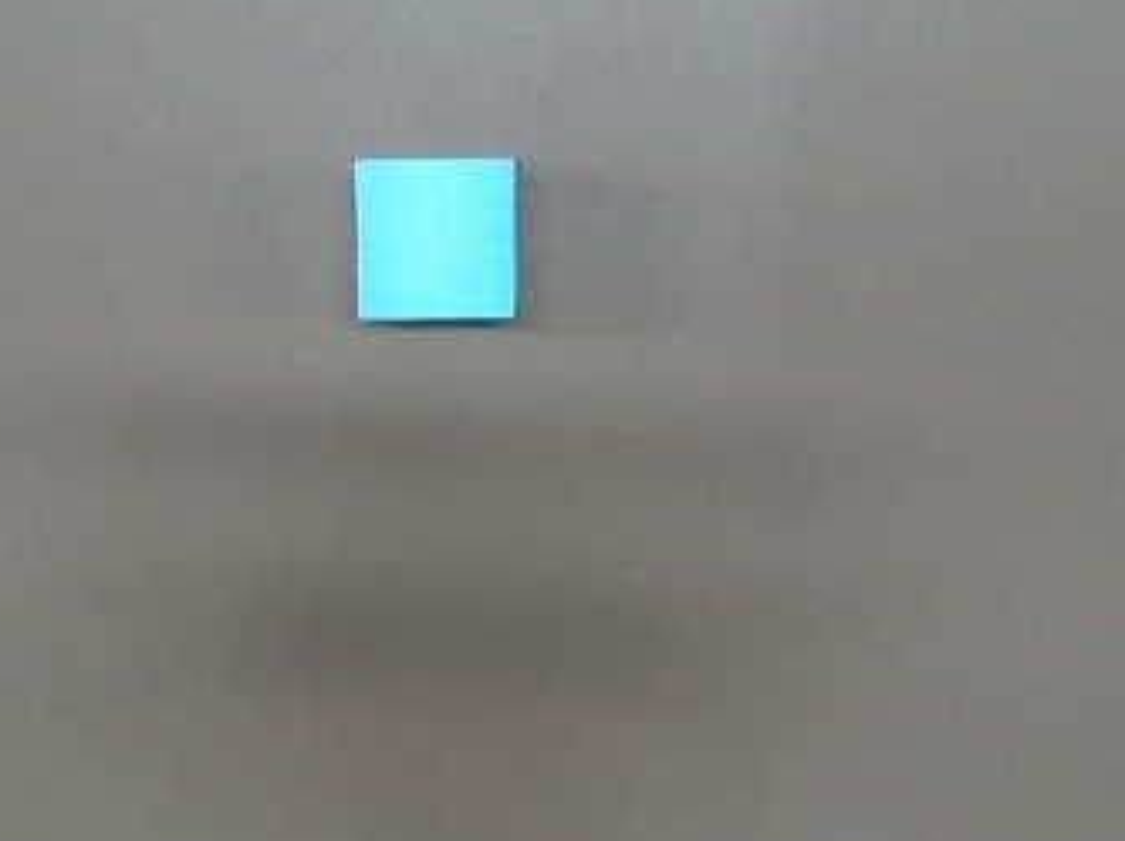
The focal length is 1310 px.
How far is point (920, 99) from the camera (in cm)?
53.8
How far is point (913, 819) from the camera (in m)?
0.607
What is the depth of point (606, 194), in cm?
54.9
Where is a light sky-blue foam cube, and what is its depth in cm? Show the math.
Pixel: (434, 214)
Endpoints: (435, 160), (435, 319)
Apparent size = 319 - 160 = 159 px
True size ~ 6.0 cm
Distance from the camera = focal length * true size / apparent size = 1310 * 6.0 / 159 = 49.4 cm
